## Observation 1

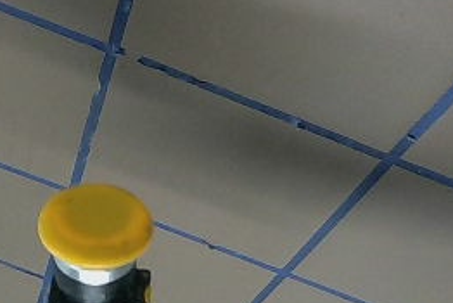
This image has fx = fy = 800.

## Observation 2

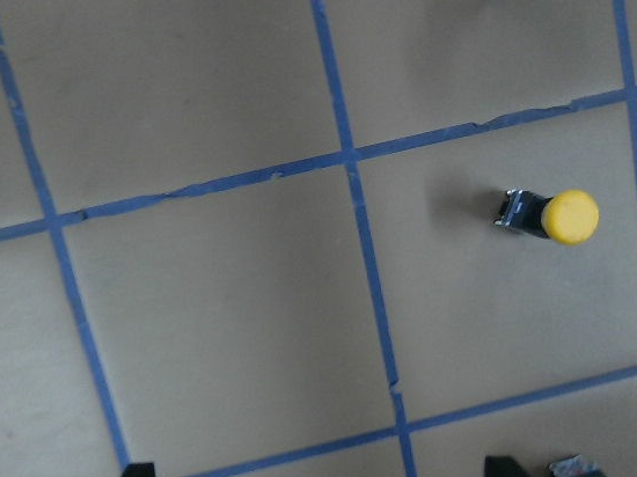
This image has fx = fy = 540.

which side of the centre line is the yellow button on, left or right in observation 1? left
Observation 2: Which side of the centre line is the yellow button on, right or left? right
